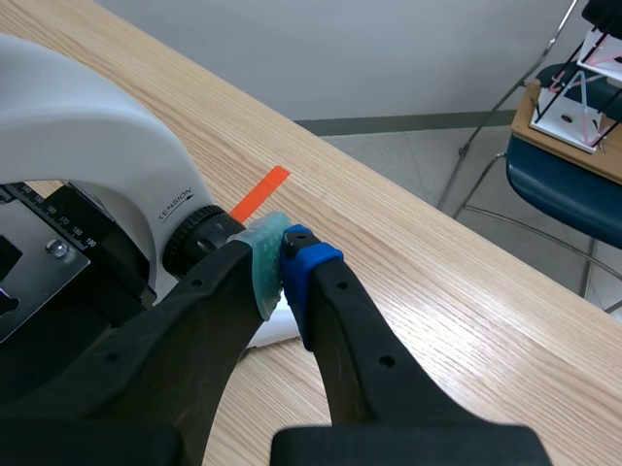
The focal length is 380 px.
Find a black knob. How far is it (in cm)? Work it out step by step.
Position in the image: (206, 230)
Opposite edges: (163, 263), (228, 213)
Span in the image = √((228 - 163)² + (263 - 213)²) = 82 px
True span ≈ 5.1 cm
Distance = focal length · true span / span in the image = 380 · 5.1 / 82 = 23.6 cm
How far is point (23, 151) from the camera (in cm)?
12.8
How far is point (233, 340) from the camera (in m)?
0.102
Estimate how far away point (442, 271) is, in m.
0.399
